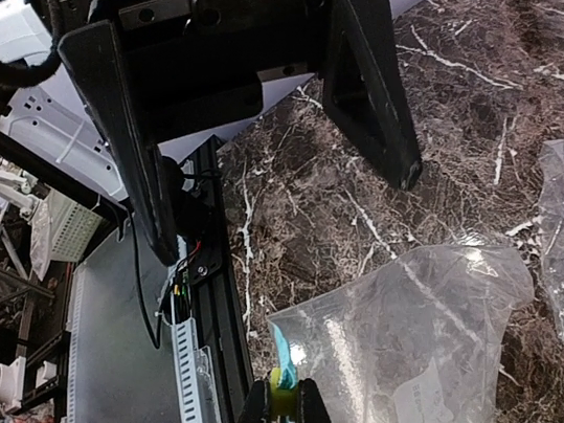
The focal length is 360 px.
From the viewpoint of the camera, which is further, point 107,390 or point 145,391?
point 107,390

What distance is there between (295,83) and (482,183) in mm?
385

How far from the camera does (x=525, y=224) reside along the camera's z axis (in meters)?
0.270

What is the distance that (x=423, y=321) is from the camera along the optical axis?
0.278 meters

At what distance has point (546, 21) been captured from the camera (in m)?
0.337

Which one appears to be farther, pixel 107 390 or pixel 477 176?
pixel 107 390

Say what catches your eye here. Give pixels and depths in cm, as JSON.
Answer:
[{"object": "yellow slider", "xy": [280, 382], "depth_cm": 8.8}]

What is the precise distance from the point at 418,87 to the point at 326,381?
36.7 cm

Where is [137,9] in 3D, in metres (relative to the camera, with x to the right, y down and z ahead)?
(-0.053, -0.074, 0.111)

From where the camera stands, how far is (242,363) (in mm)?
385

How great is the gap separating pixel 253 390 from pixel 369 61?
10.3 centimetres

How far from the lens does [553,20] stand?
1.087ft

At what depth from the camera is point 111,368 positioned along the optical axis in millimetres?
536

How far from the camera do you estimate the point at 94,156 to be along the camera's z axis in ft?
1.308

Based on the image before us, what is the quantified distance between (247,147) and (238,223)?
14.9 centimetres

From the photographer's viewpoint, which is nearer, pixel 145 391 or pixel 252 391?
pixel 252 391

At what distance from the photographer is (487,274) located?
26.6 centimetres

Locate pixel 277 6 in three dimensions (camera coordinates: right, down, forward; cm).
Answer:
(-0.2, -7.6, 11.8)
